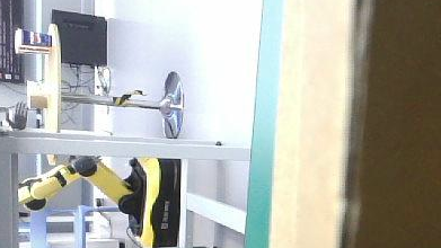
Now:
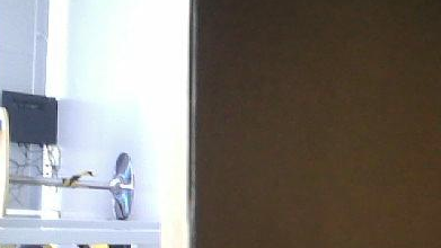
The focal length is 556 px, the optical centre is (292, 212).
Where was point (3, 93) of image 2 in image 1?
[54, 12]
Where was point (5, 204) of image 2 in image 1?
[58, 123]
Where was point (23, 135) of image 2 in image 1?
[74, 56]
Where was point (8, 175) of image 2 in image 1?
[60, 92]
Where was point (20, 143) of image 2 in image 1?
[72, 65]
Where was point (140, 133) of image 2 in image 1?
[189, 51]
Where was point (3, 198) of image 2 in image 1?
[57, 116]
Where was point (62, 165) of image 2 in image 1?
[113, 86]
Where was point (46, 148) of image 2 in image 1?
[97, 69]
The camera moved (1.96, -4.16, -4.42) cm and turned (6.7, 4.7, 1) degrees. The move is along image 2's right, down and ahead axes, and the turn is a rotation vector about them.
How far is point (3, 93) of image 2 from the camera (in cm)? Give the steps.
In image 1: (54, 12)
Lens distortion: too large to triangulate
Estimated depth: about 235.6 cm
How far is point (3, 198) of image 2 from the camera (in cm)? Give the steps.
In image 1: (57, 116)
Lens distortion: small
With the camera's turn undone = (57, 116) rotated by (-6.7, -4.7, -1) degrees = (4, 184)
Disparity in y = 184 - 198 = -14 px
Pixels from centre = 184 - 212 = -28 px
Depth = (focal length * move down - pixels from centre * move ahead) / disparity = (556 * (-4.16) - (-28) * (-4.42)) / (-14) = (-2312.96 - 123.76) / (-14) = -2436.72 / (-14) = 174.1 cm
